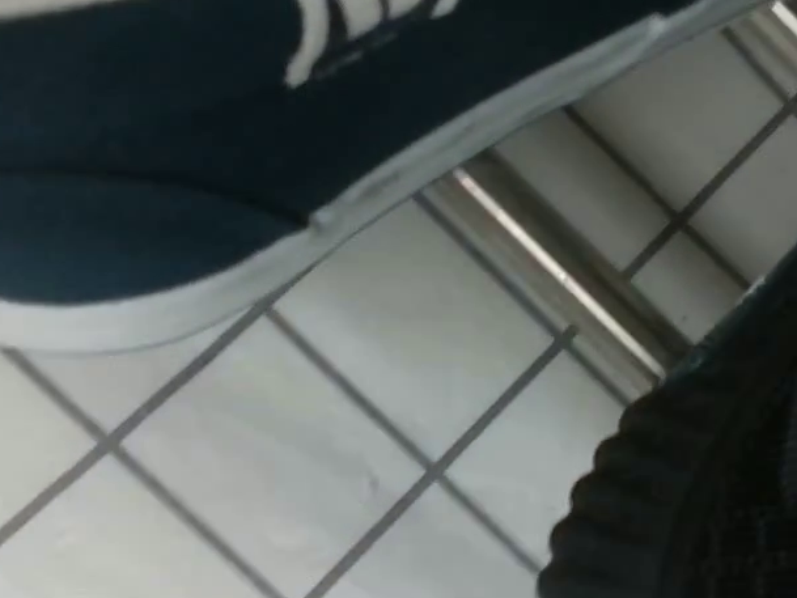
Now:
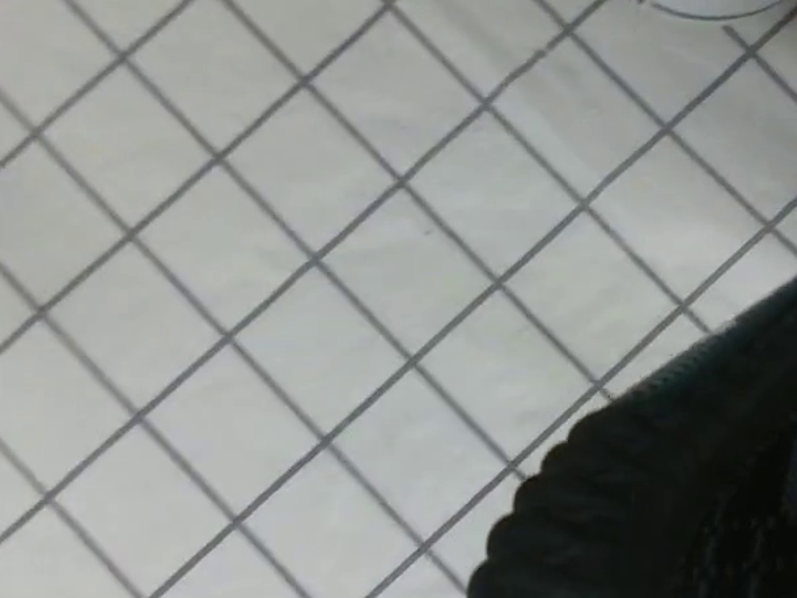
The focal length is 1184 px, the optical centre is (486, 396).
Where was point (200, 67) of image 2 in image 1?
out of view
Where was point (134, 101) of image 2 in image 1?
out of view
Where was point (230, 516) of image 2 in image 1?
out of view
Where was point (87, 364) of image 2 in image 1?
out of view
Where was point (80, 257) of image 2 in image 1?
out of view
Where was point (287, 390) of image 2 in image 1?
out of view
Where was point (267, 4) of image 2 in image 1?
out of view
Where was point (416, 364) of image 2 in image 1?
out of view
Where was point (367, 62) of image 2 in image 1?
out of view
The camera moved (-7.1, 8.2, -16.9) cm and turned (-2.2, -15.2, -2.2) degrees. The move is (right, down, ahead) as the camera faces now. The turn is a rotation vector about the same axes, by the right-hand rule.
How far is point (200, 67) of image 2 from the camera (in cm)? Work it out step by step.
Match in image 1: out of view, so can't triangulate
Depth: about 40.6 cm
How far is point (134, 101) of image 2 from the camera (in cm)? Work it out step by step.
Match in image 1: out of view, so can't triangulate
Depth: about 40.6 cm
